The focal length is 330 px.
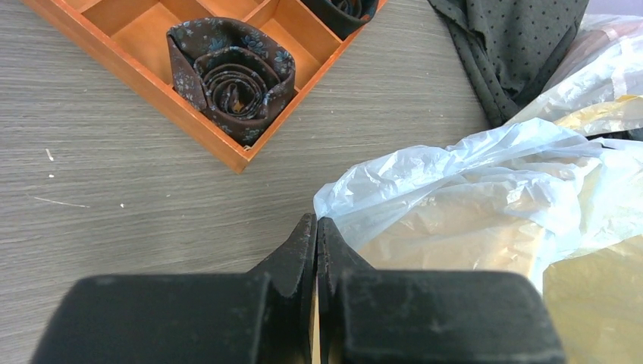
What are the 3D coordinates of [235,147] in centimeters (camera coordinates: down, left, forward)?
(-3.1, 7.3, 27.9)

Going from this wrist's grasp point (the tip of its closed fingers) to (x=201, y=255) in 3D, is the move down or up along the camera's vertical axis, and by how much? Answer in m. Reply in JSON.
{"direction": "down", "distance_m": 0.047}

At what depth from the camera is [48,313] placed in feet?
0.793

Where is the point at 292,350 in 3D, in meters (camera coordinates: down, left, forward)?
(0.032, 0.005, 0.062)

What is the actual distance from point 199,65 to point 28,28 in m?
0.151

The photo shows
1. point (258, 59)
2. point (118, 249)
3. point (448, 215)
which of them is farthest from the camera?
point (258, 59)

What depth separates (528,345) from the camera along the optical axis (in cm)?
3.0

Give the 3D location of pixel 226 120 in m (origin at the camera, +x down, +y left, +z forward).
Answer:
(-0.051, 0.077, 0.265)

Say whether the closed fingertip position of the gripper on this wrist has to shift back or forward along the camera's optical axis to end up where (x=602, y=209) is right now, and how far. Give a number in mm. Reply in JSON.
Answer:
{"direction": "forward", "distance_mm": 22}

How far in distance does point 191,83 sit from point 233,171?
0.096 metres

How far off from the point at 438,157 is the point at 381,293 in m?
0.146

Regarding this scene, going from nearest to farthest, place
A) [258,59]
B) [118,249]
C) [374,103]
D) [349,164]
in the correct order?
1. [118,249]
2. [258,59]
3. [349,164]
4. [374,103]

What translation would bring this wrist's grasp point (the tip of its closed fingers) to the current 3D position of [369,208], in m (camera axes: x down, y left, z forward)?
(-0.007, -0.025, 0.002)

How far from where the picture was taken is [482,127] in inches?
19.26

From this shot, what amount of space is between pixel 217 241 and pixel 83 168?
0.126 m

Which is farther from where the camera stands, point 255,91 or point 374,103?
point 374,103

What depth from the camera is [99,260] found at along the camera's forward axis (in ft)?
0.859

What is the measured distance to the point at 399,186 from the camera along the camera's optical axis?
0.509ft

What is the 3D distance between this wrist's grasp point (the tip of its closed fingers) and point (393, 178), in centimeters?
4.3

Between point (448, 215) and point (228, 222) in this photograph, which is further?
point (228, 222)

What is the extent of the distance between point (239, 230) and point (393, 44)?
32.8 cm

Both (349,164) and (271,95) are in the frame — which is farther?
(349,164)

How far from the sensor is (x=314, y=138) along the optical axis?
14.50 inches

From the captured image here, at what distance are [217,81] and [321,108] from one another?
4.93 inches

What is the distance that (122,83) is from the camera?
0.298m

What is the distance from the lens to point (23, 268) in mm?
242

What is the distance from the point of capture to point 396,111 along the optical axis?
0.427m
